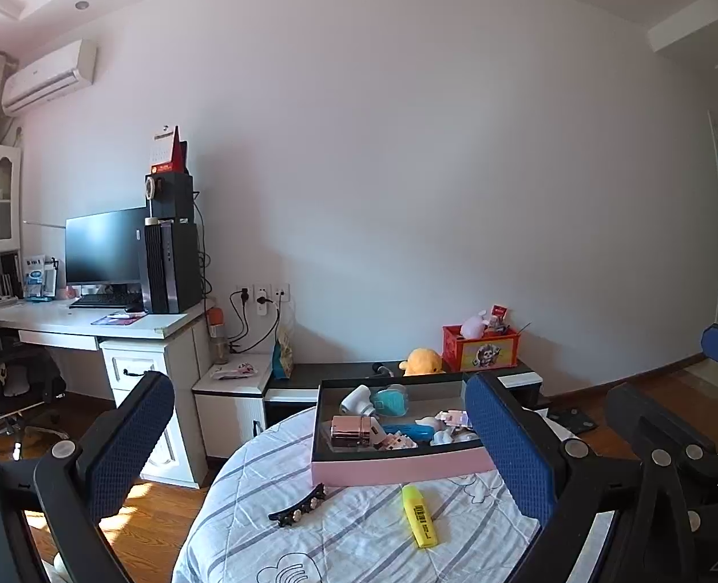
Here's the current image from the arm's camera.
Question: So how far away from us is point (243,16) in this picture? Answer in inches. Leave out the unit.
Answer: 54.9

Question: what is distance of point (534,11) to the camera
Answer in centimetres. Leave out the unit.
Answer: 147.1

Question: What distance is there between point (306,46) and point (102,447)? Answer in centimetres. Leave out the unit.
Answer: 189.7

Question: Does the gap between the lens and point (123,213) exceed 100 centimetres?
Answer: yes

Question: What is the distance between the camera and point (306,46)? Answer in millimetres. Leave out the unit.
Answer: 1456

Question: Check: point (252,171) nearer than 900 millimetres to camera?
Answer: no

